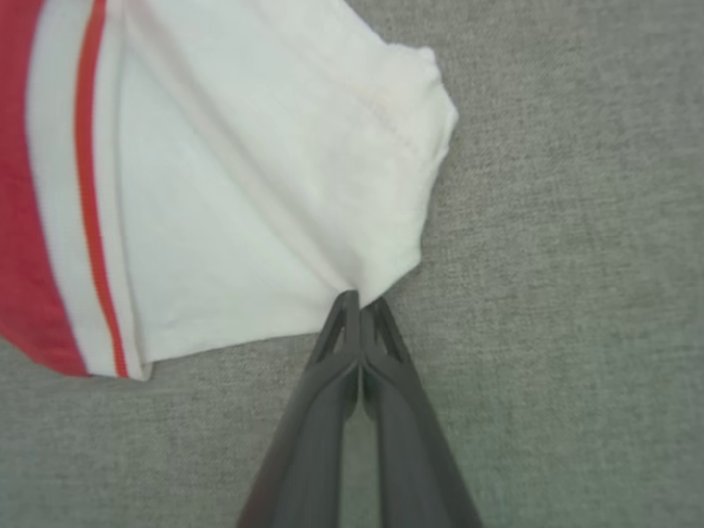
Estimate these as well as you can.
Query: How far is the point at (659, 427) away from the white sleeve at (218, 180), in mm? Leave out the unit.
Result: 135
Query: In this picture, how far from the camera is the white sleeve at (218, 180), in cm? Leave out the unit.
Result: 11.0
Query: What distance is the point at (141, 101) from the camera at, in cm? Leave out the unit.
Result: 11.4
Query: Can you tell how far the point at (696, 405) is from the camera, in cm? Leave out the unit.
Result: 9.9
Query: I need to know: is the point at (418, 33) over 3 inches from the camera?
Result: Yes
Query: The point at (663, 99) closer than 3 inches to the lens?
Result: No
